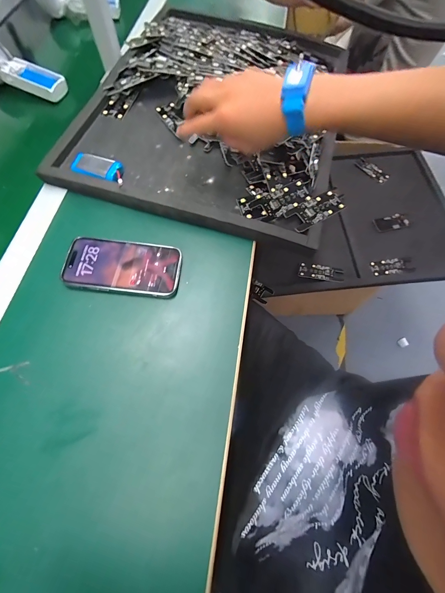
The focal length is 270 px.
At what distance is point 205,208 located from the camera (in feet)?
1.286

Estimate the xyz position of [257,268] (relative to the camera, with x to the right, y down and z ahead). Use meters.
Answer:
(0.080, -0.062, 0.616)

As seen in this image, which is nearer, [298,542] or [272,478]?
[298,542]

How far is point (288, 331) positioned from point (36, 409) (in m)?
0.445

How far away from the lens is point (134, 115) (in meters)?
0.487

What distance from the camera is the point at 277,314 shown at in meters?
1.086

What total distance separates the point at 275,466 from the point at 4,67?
0.802m

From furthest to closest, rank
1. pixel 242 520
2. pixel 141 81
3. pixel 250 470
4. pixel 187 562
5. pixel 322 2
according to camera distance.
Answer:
pixel 322 2
pixel 141 81
pixel 250 470
pixel 242 520
pixel 187 562

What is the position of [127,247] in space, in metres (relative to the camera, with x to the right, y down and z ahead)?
(-0.130, -0.068, 0.376)

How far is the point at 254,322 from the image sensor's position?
55.0cm

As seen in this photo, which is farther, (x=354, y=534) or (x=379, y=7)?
(x=379, y=7)

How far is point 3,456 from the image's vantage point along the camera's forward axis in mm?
281

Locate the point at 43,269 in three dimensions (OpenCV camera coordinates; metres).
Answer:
(-0.244, -0.037, 0.374)

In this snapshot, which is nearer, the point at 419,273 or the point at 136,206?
the point at 136,206

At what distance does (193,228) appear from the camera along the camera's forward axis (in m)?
0.408

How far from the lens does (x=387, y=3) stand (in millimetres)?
585

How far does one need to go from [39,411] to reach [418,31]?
1033 millimetres

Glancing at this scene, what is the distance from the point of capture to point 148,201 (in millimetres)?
394

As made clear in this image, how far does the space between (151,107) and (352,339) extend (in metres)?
1.004

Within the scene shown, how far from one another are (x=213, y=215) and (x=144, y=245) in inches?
4.14

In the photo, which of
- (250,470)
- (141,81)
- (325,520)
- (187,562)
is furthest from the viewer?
(141,81)

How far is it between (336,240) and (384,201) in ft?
0.977

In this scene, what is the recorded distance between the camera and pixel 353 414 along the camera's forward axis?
0.366 m
